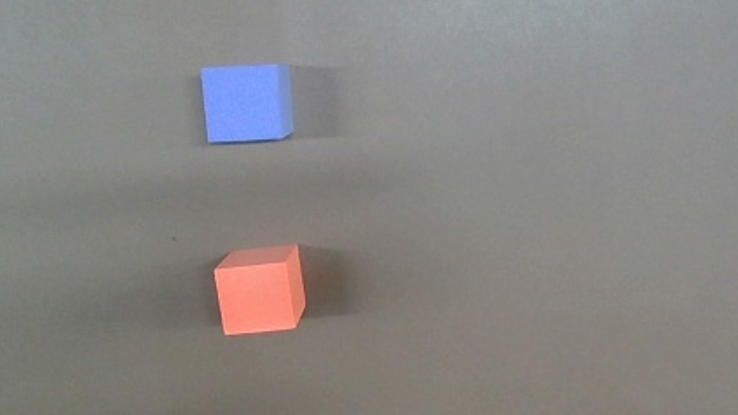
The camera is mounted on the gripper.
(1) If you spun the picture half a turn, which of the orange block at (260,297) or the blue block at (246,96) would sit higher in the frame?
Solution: the orange block
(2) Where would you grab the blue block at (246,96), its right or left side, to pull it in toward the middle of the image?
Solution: right
